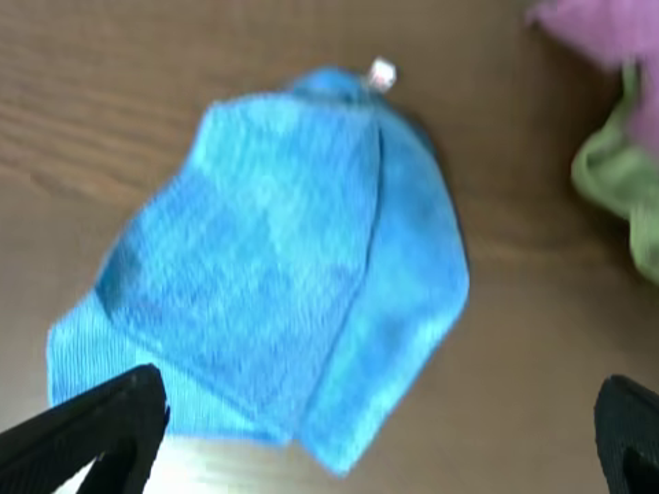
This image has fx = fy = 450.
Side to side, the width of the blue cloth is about 19.1 cm.
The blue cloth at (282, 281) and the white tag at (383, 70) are 16.3 cm apart.
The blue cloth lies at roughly 26.9 cm from the camera.
